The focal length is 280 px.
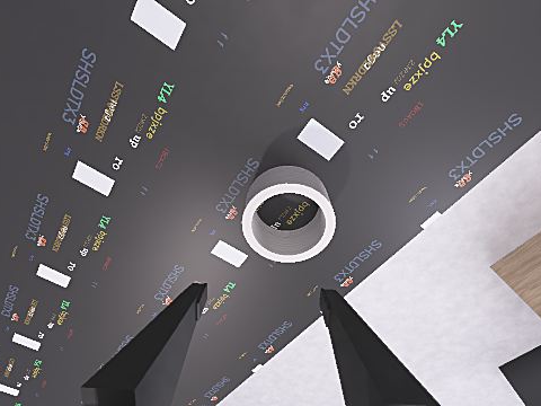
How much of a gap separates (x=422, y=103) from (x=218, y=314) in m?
0.377

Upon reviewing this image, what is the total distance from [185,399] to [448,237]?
1.222m

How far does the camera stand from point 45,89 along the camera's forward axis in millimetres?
270

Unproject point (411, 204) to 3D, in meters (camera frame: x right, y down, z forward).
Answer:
(0.162, 0.002, 0.323)

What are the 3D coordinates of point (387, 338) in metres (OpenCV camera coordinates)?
(0.660, 0.770, 1.590)

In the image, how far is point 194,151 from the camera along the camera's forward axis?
0.298m

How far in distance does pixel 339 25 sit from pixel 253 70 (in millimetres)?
84

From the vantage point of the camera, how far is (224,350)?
45.8 centimetres

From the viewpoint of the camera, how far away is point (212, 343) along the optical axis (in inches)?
17.72

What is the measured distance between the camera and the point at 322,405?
193.6cm

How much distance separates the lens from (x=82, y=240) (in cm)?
35.7

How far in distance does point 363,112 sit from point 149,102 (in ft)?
0.702

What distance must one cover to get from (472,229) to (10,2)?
152.4 centimetres

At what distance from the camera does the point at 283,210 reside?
0.330 m

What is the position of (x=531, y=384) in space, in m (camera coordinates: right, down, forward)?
(1.397, 0.969, 1.525)

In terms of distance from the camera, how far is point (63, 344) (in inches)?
18.19

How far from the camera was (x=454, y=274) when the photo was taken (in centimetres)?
135.8
